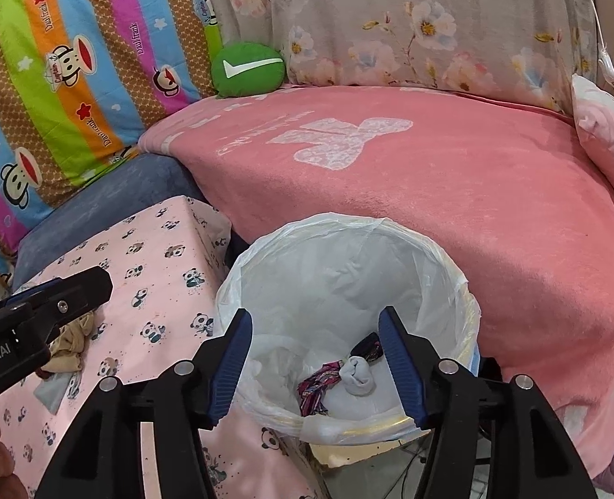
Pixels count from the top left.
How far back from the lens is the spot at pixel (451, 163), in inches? 14.5 in
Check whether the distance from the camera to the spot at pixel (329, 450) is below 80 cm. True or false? True
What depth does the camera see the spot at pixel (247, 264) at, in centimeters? 29.6 cm
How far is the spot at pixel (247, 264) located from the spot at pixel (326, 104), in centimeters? 61.8 cm
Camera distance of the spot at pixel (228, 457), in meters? 0.165 m
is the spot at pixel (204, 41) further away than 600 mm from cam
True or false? True
